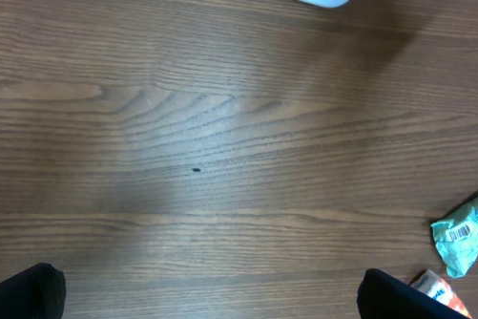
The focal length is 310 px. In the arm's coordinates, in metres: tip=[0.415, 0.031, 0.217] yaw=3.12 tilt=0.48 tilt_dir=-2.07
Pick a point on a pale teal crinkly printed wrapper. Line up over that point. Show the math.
Pale teal crinkly printed wrapper: pixel (473, 232)
Where the gripper would land: (156, 198)
Offset right in the image ~ 0.381 m
Offset up in the image ~ -0.045 m
Image right, in the arm's axes = (cos(yaw), sin(yaw)) = (cos(3.12), sin(3.12)) = (-1.000, 0.022)
Image up, in the arm's axes = (-sin(yaw), cos(yaw)) = (-0.022, -1.000)
Move = offset right * image right + offset up * image up = 0.381 * (-1.000, 0.022) + (-0.045) * (-0.022, -1.000) = (-0.380, 0.053) m
Goal = tip + move = (0.415, 0.031) + (-0.380, 0.053) = (0.035, 0.084) m
Length of the move = sqrt((-0.380)**2 + 0.053**2) = 0.384 m
Lined up before the move (within 0.02 m)? 0.384 >= 0.02, so no
